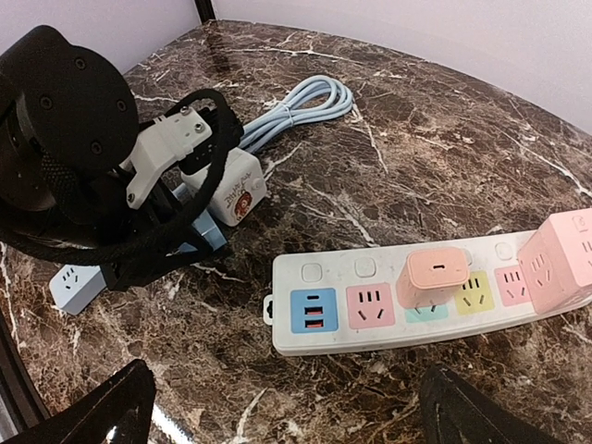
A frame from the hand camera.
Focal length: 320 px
> How far apart, point to point, are the point at (543, 316) and the point at (81, 261) in inches? Round it. Number only.
13
> Need to know the nearer one: the point at (81, 261) or the point at (304, 288).
point at (81, 261)
> From where the camera sits, does the point at (551, 95) lie nearer than the point at (257, 386)? Return a boolean.
False
> What's the depth to the point at (543, 316) in inches? Round it. Number only.
8
> How far into the scene is the point at (289, 144), counting from the camera in inches? Round it. Number only.
14
> Range to the point at (363, 211) in inches? Round it. Number only.
12
> What's the distance between the point at (551, 95) and the point at (257, 386) in inches? Round it. Number only.
22
